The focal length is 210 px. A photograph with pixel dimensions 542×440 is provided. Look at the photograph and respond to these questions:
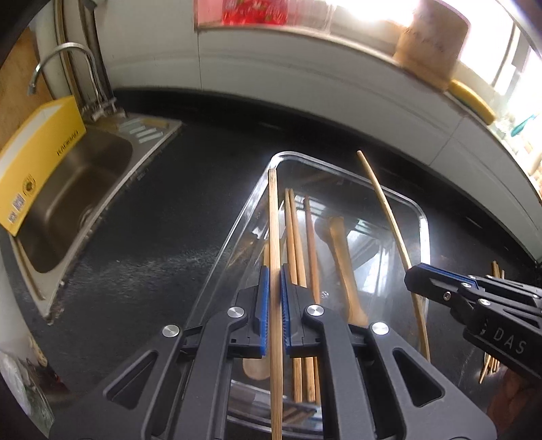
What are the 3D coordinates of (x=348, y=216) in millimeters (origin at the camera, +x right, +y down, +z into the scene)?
(98, -4, 254)

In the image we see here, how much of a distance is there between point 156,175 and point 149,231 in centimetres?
9.1

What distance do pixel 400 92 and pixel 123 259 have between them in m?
0.429

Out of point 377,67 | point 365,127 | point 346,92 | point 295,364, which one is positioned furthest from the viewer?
point 365,127

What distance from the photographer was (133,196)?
0.242 metres

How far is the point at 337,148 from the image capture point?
329mm

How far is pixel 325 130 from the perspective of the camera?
12.36 inches

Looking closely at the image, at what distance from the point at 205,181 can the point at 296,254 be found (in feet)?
0.502

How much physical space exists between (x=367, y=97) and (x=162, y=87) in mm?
413

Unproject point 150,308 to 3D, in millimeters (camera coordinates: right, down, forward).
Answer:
(-125, 92, 175)

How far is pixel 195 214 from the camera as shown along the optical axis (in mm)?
239

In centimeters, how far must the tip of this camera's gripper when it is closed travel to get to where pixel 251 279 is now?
7.7

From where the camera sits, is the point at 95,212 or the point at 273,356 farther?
the point at 95,212

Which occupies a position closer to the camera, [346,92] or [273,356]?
[273,356]

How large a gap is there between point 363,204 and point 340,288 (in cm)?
11.2

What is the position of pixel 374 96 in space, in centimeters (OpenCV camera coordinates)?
(15.3, -18.3, 24.2)

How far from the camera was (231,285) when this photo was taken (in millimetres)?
187

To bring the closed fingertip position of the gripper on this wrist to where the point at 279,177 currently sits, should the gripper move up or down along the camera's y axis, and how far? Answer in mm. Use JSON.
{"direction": "up", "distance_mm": 85}

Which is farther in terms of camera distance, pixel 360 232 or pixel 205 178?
pixel 205 178

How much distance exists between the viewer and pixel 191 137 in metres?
0.313

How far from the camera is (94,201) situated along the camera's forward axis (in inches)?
8.92

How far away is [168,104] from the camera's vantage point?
1.198 feet

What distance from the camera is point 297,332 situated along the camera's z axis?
7.0 cm

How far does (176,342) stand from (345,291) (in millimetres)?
185

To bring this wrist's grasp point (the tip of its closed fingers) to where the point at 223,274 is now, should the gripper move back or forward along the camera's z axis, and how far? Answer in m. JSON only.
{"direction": "forward", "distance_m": 0.033}

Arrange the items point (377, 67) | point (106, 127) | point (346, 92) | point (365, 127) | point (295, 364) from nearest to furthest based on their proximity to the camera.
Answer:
point (295, 364) < point (377, 67) < point (346, 92) < point (365, 127) < point (106, 127)

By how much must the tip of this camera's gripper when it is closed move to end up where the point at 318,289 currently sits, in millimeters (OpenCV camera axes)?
(49, 36, 70)
